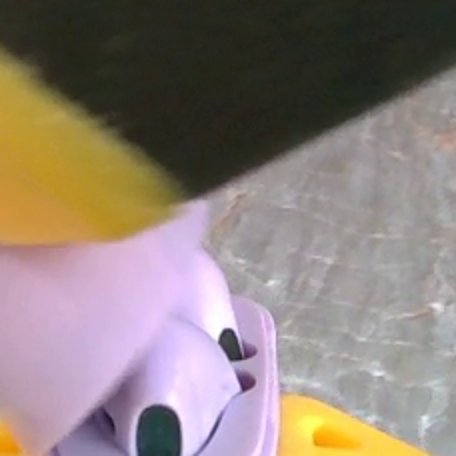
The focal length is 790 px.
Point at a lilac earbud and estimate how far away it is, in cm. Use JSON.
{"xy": [165, 413], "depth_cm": 6.4}
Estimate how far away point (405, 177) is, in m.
0.315
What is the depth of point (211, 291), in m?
0.084
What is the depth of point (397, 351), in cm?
27.0
